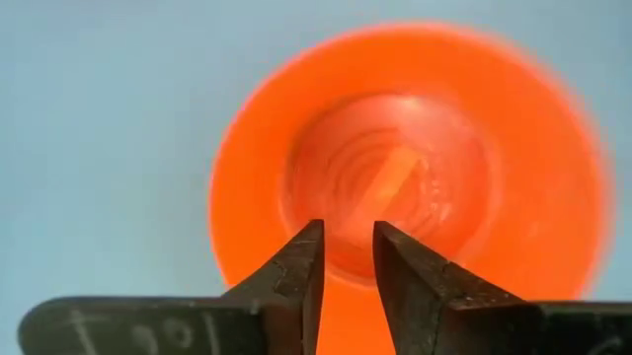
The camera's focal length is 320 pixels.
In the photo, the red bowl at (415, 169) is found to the right of the gripper.
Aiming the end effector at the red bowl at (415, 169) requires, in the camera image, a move up.
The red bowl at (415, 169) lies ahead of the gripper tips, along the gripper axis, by 3 centimetres.
